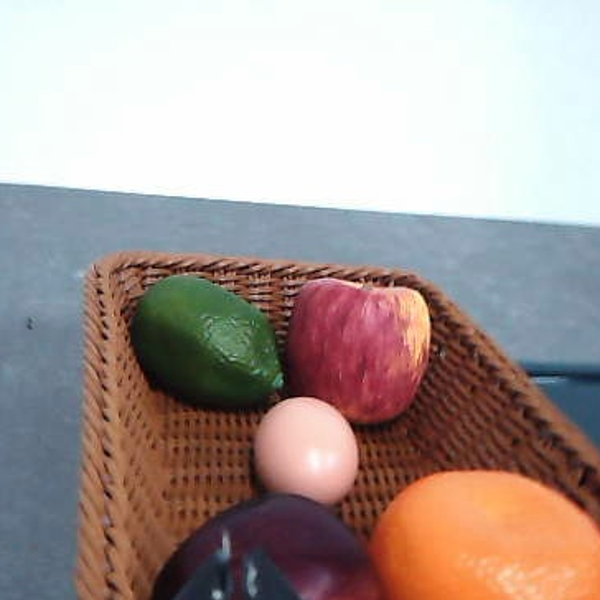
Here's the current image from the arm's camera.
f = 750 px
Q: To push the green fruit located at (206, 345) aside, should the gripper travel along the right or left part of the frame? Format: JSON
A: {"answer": "left"}
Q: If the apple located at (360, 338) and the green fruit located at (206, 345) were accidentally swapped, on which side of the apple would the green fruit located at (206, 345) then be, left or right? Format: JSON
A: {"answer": "right"}
